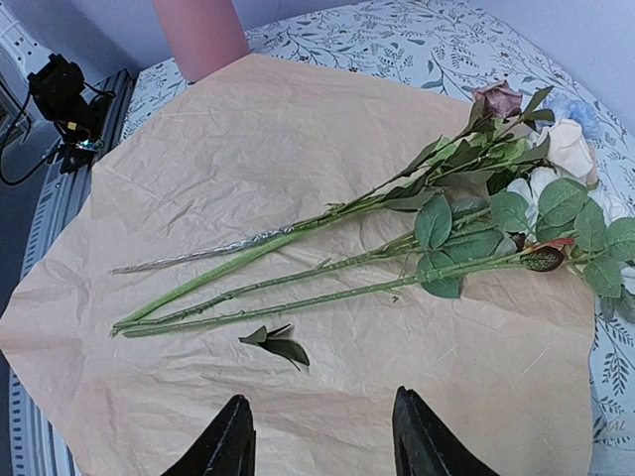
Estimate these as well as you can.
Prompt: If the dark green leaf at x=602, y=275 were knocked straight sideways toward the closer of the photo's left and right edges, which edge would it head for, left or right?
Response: right

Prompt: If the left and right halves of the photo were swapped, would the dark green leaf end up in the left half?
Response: yes

